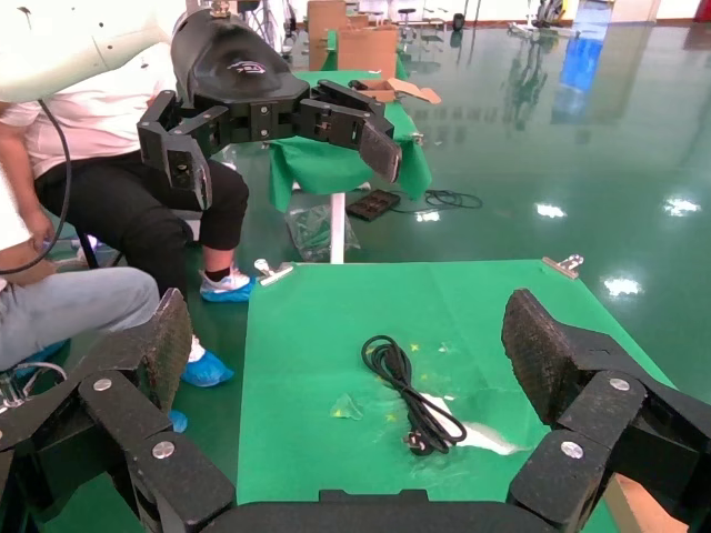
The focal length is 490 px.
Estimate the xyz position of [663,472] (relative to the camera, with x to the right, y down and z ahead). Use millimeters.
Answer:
(59, 39, 97)

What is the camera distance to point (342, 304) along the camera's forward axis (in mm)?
850

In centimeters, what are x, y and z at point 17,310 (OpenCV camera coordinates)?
(-48.8, 6.3, 65.4)

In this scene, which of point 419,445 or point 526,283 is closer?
point 419,445

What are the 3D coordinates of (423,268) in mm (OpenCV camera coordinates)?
(130, 3, 961)

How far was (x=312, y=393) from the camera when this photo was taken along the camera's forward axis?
674 mm

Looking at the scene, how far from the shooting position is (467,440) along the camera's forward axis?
61.6 cm

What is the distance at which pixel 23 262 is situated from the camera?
0.629m

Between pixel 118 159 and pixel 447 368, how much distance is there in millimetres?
736

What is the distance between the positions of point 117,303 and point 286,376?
1.021 feet

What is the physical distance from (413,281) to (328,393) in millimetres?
322

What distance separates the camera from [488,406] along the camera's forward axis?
65.3cm

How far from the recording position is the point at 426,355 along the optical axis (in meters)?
0.748

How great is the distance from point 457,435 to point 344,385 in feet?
0.544

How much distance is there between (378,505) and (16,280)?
2.473 ft

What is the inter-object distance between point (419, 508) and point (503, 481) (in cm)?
57.1

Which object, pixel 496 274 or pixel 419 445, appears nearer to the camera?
pixel 419 445

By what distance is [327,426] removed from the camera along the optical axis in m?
0.628

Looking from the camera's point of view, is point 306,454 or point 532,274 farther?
point 532,274

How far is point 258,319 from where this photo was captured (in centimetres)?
81.1

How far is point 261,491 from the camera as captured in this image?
0.543 meters
